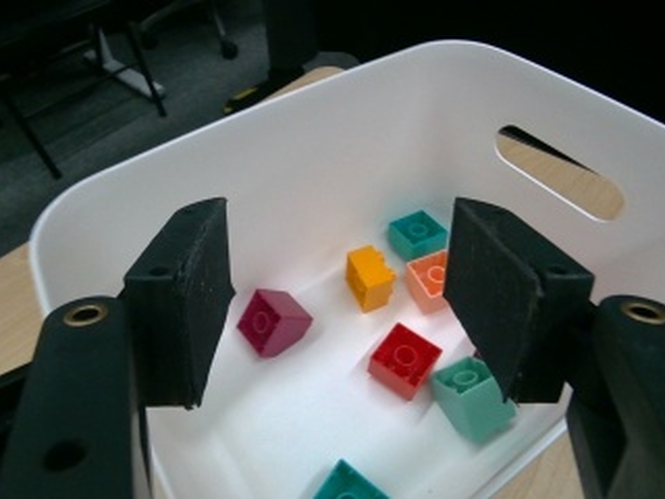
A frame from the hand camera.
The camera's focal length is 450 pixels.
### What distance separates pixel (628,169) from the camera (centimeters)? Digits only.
22.9

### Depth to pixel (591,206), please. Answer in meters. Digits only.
0.384

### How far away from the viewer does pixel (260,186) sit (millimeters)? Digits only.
253

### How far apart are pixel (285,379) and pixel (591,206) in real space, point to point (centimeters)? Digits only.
29.1

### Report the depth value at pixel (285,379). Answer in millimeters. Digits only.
281

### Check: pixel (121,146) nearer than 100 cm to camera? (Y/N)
N

